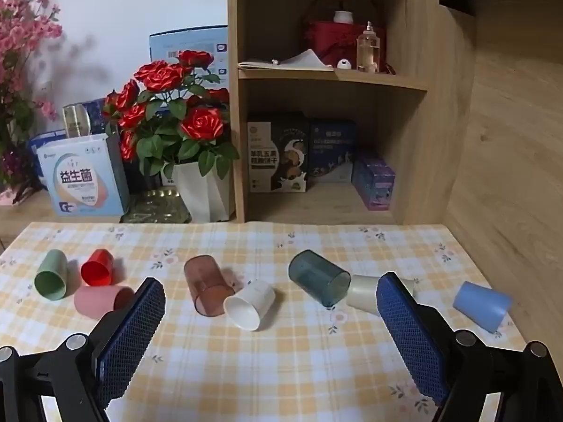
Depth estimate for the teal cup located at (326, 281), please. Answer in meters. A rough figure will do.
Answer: The camera depth at the teal cup located at (326, 281) is 0.44 m.
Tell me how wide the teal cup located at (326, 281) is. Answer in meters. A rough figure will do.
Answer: To grasp the teal cup located at (326, 281), the gripper must open about 0.06 m.
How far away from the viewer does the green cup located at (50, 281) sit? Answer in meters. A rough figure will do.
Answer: The camera depth at the green cup located at (50, 281) is 0.46 m.
